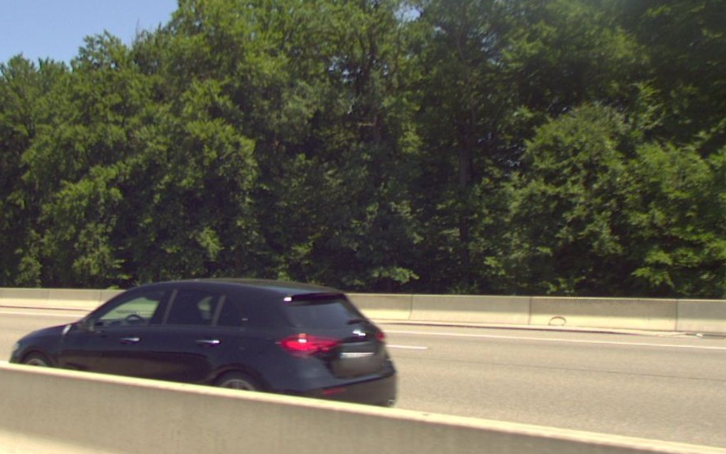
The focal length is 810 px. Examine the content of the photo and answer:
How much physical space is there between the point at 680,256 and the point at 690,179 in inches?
138

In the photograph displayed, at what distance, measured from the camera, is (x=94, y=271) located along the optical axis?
52887 millimetres

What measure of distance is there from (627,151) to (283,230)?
2260 centimetres

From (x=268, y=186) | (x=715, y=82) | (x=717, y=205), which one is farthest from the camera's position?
(x=268, y=186)

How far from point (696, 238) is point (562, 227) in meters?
5.57

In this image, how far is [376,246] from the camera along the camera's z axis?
5406 centimetres

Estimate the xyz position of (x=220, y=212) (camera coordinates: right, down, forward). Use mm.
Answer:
(-11371, -1238, 63973)

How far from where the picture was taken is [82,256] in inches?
2153

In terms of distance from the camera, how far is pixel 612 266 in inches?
1650

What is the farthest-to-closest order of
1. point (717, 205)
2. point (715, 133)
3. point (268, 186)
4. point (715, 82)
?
point (268, 186) → point (715, 82) → point (715, 133) → point (717, 205)

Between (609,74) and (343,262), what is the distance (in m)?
22.3

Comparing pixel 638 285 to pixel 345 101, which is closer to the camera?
pixel 638 285

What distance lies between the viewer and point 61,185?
62267mm

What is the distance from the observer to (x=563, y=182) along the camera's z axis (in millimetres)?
42496

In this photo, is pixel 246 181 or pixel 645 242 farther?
pixel 246 181

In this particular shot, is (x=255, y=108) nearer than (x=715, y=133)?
No

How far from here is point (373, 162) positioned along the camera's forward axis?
5593 centimetres

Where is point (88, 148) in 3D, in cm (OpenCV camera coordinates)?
(-2028, -575, 5758)

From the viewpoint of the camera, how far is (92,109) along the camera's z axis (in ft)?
191

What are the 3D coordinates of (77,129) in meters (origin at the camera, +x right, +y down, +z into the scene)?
(-20.92, -7.13, 57.21)

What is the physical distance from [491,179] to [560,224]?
91.1 feet

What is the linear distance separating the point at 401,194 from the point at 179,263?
1496 cm

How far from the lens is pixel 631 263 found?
4037 cm
